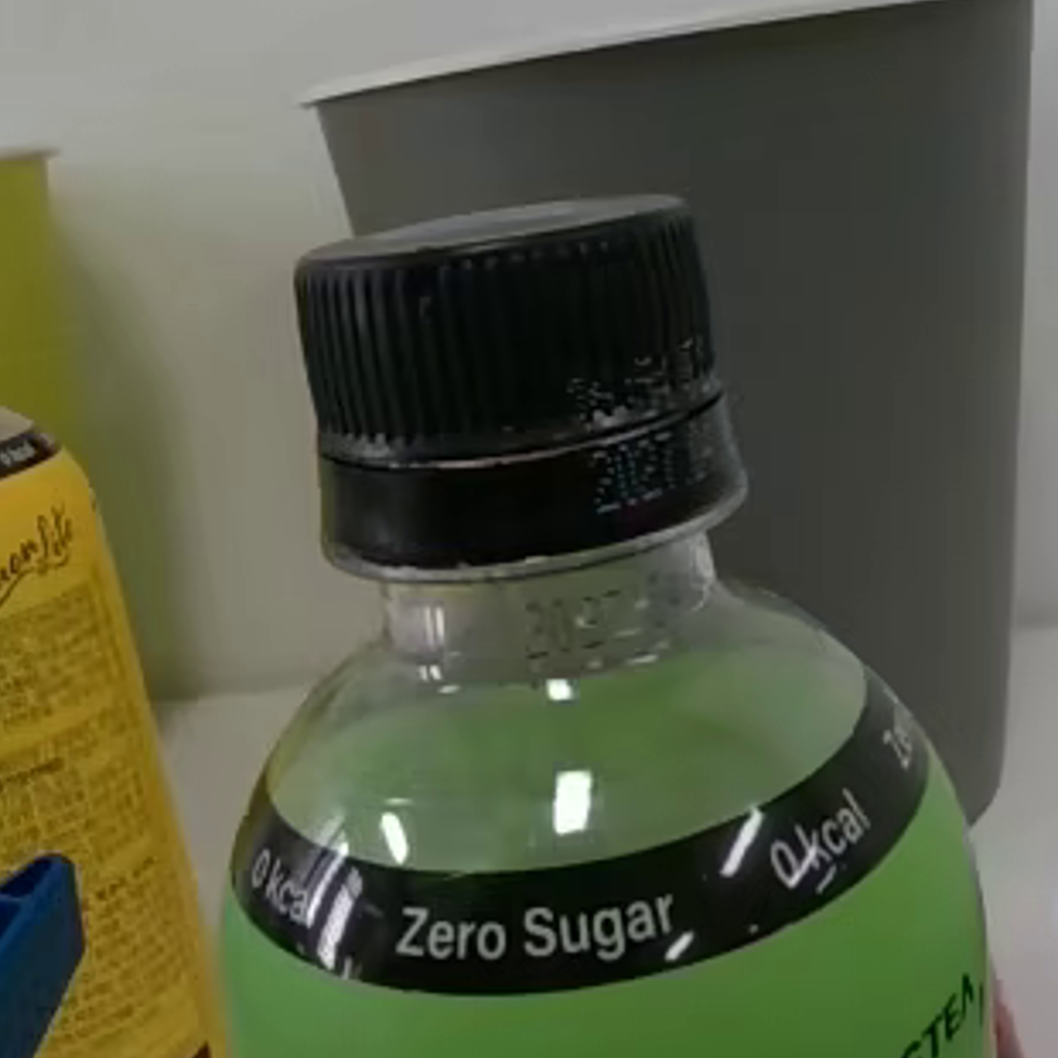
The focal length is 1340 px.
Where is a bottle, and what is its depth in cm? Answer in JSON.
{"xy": [612, 1039], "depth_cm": 8.4}
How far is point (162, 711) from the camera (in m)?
0.567
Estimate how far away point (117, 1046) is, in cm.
28.0
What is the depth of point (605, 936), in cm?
8.5
